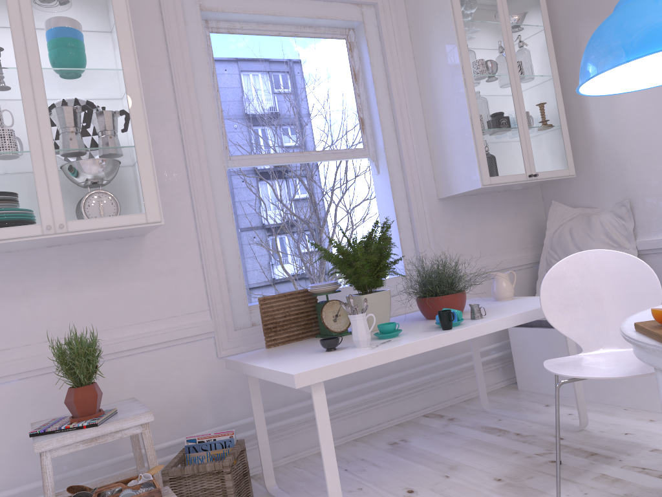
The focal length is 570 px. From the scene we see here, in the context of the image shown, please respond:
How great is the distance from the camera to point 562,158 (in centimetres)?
361

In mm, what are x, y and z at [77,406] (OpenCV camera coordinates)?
(-907, 563, 2050)

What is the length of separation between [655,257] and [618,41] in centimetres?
210

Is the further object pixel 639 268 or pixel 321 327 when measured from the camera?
pixel 321 327

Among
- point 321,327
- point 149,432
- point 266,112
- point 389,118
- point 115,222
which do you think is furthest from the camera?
point 389,118

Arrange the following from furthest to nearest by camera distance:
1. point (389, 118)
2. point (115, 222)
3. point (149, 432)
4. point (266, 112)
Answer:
point (389, 118) → point (266, 112) → point (115, 222) → point (149, 432)

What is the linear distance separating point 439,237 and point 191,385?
1.74m

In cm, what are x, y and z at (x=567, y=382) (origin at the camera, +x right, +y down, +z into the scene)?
(82, 46, 199)

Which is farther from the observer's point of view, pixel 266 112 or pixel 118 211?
pixel 266 112

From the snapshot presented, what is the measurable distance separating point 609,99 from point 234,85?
2.27 meters

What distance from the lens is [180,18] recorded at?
290 cm

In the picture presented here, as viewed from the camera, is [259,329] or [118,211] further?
[259,329]

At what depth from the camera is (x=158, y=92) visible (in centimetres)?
282

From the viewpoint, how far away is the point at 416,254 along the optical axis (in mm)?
3523

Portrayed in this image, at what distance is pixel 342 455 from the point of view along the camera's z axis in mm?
2859

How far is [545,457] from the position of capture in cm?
243

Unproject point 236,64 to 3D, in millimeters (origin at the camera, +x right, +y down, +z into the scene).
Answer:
(-523, -1023, 3190)

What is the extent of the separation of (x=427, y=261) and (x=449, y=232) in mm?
266

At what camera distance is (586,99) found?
3658 millimetres

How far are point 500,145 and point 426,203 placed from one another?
55 cm

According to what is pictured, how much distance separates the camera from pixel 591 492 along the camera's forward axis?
2.06m

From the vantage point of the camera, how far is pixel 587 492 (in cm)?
207

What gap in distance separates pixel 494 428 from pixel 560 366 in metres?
0.88
